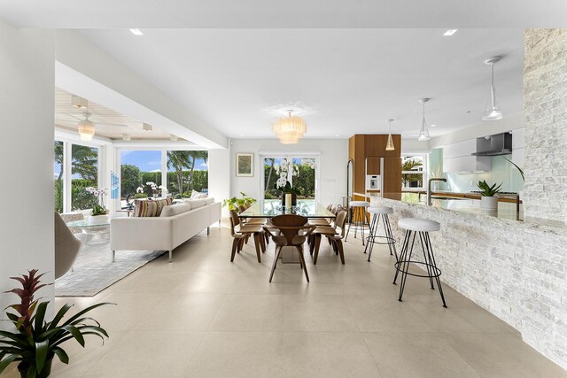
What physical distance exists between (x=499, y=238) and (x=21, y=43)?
3.88 m

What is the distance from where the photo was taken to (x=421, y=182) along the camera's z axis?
8.40m

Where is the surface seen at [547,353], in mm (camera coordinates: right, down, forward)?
(1789, 1118, 1837)

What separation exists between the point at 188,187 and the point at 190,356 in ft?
23.8

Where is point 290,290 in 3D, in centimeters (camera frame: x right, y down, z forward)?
(7, 108, 288)

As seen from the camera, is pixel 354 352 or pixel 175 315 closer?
pixel 354 352

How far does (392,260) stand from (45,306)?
3853 millimetres

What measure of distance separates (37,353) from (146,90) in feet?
10.5

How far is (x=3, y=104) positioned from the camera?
1.65 m

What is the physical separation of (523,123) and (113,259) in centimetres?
740

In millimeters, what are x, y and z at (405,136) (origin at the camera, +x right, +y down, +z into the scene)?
(3491, -1498, 7758)

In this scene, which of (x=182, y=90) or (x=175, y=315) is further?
(x=182, y=90)

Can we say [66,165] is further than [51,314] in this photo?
Yes

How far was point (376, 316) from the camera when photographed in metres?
2.34

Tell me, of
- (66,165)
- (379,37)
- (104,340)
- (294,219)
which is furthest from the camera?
(66,165)

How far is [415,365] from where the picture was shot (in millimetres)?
1740

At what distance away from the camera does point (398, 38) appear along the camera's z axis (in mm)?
2502

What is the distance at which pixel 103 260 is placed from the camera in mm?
3916

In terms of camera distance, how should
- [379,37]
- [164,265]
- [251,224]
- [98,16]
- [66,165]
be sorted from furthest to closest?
[66,165] > [251,224] > [164,265] > [379,37] > [98,16]

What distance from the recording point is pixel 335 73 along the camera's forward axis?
11.0 feet

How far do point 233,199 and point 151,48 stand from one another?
17.9 feet

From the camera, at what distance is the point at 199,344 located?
1939 millimetres

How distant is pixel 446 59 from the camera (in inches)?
116
